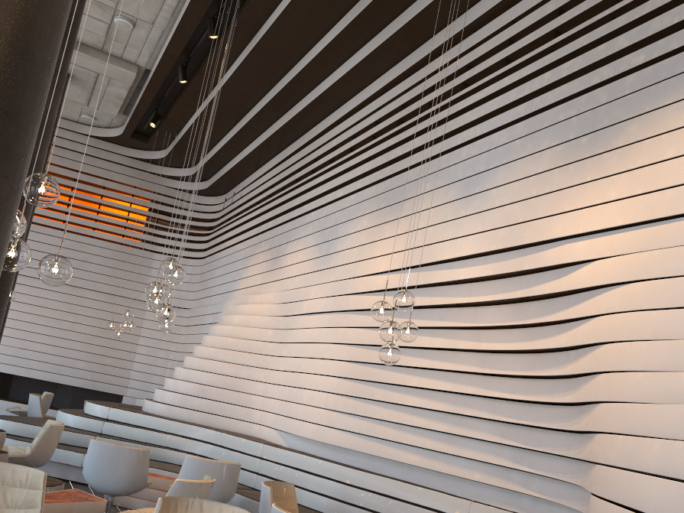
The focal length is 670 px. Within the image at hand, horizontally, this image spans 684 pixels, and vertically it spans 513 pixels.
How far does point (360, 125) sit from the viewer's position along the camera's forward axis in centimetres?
854

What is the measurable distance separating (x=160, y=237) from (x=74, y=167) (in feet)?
7.16

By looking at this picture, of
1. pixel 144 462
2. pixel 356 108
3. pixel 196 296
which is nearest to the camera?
pixel 144 462

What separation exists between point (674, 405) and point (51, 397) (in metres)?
11.1

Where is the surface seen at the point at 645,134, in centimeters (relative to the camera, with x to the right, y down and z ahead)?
(185, -74, 422)

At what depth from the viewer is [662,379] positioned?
3.47 m

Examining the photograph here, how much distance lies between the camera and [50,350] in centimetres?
1345

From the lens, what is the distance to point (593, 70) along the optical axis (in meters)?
4.95

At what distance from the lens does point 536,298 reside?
4.94m

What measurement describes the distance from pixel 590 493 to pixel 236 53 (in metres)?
7.54

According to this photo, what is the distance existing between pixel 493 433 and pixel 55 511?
3.51 metres

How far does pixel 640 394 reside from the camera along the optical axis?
11.8 feet

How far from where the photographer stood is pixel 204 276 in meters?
13.3

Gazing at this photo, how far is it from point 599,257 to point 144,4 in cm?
729

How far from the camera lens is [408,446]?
626 cm

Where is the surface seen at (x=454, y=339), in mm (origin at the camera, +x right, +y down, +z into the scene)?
(976, 717, 5809)

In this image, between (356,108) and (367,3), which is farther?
(356,108)

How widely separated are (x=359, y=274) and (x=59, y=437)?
3.56 metres

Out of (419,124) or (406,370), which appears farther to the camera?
(419,124)

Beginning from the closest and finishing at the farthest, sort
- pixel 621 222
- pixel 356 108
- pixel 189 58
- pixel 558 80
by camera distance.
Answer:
1. pixel 621 222
2. pixel 558 80
3. pixel 356 108
4. pixel 189 58

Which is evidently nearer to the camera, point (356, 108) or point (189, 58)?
point (356, 108)

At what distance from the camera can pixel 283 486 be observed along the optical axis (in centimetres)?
562

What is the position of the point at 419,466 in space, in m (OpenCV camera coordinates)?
(0.73, 1.95, 6.10)
